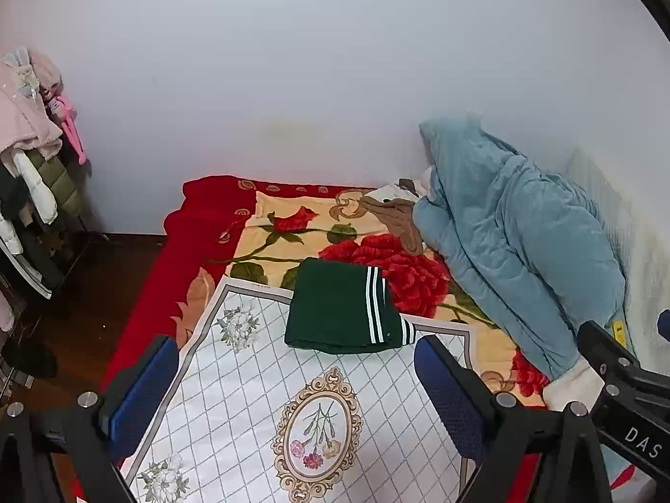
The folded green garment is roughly 33.9 centimeters across.
